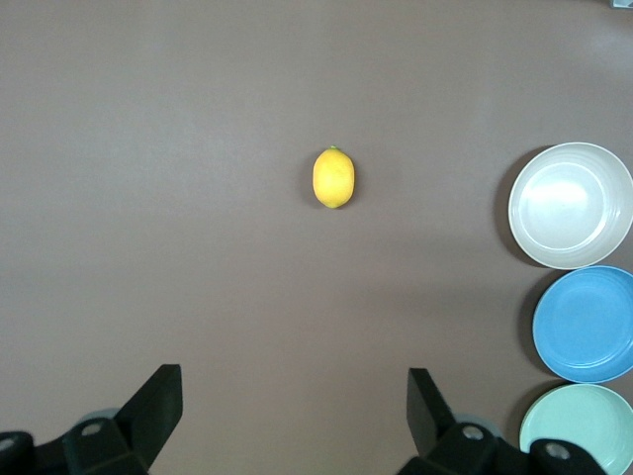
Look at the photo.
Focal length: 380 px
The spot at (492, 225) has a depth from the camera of 61.8 centimeters.
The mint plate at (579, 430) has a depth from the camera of 65.0 centimeters.
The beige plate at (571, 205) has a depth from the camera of 60.7 centimeters.
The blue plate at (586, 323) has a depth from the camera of 63.1 centimeters.
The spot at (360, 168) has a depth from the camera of 60.7 centimeters.
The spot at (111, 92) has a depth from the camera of 59.1 centimeters.
